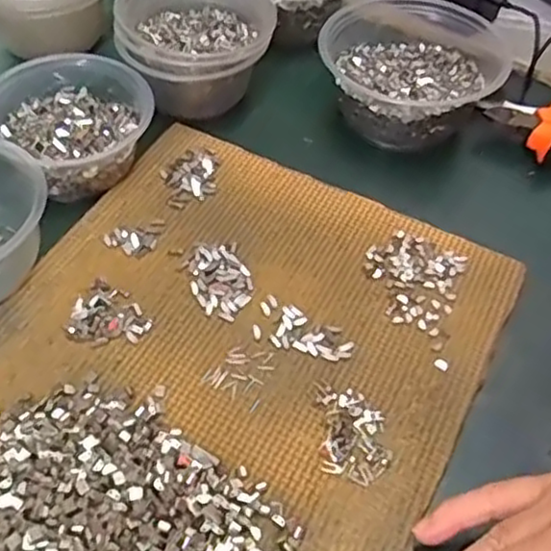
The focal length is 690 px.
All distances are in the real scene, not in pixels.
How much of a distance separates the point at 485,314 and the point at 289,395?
0.428ft

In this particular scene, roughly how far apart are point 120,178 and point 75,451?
0.204m

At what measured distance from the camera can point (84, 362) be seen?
38.7 centimetres

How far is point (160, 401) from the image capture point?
1.221 ft

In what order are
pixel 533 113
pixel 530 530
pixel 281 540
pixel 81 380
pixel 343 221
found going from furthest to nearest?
pixel 533 113 > pixel 343 221 > pixel 81 380 > pixel 281 540 > pixel 530 530

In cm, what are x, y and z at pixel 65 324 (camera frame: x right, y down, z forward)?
(-12.3, 2.9, 39.8)

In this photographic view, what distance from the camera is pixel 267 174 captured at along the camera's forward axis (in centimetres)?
48.8

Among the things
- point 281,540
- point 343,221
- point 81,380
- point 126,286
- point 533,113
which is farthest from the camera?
point 533,113

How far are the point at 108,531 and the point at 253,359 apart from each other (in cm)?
12.1

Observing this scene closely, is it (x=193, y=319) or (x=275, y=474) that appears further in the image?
(x=193, y=319)

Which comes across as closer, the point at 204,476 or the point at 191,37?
the point at 204,476

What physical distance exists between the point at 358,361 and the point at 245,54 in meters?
0.233

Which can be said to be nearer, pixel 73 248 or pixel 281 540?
pixel 281 540

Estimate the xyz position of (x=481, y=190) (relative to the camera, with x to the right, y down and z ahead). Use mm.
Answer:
(154, -64, 522)

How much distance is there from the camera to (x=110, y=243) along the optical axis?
43.8cm

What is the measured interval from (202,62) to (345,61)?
0.123 metres

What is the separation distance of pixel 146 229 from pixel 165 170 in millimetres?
55

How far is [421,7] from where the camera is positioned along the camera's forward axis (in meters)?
0.544

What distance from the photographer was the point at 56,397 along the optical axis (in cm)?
36.9

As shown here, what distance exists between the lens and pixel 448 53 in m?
0.534

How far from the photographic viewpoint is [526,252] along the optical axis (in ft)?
1.584

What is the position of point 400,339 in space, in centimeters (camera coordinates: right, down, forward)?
(7.2, 3.7, 40.6)

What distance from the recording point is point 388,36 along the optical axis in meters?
0.623
